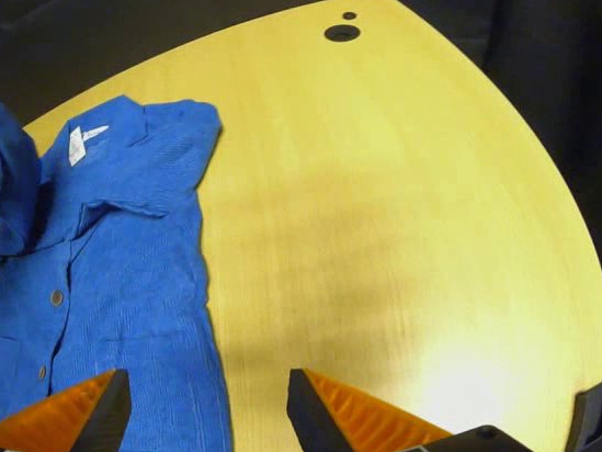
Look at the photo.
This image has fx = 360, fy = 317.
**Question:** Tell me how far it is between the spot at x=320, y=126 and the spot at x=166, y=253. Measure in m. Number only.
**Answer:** 0.243

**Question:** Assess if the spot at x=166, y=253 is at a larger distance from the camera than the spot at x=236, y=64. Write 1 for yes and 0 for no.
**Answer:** 0

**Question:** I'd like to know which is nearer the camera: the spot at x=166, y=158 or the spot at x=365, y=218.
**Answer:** spot at x=365, y=218

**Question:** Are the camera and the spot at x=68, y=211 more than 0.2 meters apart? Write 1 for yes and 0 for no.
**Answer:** 1

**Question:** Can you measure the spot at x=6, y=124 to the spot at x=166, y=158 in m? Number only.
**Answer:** 0.210

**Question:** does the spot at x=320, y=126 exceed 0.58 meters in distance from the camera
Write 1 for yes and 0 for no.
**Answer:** 0

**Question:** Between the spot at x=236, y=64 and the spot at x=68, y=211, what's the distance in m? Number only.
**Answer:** 0.366

